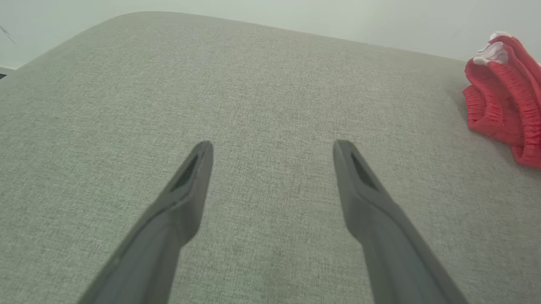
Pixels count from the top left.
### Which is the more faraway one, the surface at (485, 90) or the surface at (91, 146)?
surface at (485, 90)

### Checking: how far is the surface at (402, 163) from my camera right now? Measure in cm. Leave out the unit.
23.8

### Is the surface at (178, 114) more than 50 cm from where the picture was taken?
no

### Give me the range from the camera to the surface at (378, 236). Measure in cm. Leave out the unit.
7.2

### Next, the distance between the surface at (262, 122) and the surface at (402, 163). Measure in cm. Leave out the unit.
11.9

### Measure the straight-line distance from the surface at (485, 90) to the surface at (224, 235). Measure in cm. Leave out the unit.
27.8

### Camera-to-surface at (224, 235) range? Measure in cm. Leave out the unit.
18.8

